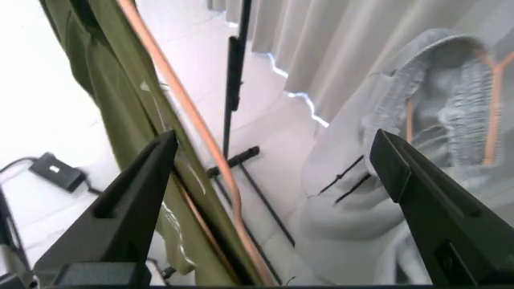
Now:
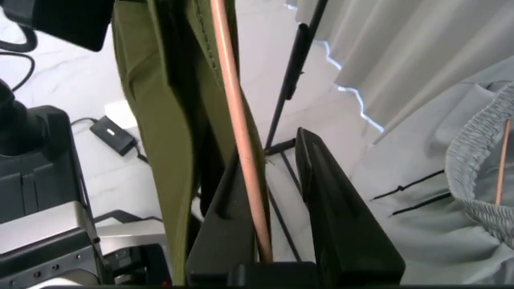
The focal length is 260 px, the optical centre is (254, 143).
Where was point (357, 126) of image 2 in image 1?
[309, 127]
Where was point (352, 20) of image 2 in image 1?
[288, 30]
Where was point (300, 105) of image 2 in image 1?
[253, 115]
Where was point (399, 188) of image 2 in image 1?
[338, 176]
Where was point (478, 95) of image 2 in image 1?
[384, 83]
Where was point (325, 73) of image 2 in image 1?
[272, 82]
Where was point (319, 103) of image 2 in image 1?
[270, 112]
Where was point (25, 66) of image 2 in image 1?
out of view
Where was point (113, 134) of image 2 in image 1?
[58, 171]
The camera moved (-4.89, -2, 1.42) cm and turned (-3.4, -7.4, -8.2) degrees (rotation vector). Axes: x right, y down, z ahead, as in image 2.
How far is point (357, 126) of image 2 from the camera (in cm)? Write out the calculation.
Same point in image 1: (309, 127)
Lens distortion: small
Without the rotation = (309, 127) rotated by (3.4, 7.4, 8.2) degrees = (348, 121)
Disparity in x = 348 - 357 = -9 px, too small to triangulate
Depth by eye: about 144.1 cm
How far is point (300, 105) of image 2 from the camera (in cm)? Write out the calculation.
Same point in image 1: (253, 115)
Lens distortion: small
Without the rotation = (253, 115) rotated by (3.4, 7.4, 8.2) degrees = (292, 102)
Disparity in x = 292 - 300 = -8 px, too small to triangulate
Depth by eye: about 146.0 cm
